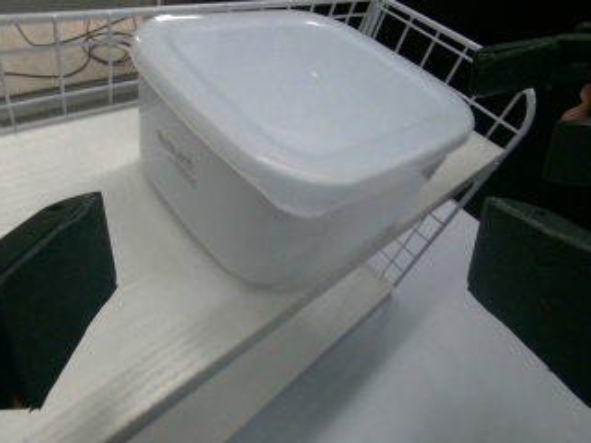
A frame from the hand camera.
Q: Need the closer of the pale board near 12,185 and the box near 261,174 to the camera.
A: The box
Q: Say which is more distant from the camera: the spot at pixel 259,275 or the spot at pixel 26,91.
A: The spot at pixel 26,91
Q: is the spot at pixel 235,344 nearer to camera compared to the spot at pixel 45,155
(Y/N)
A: Y
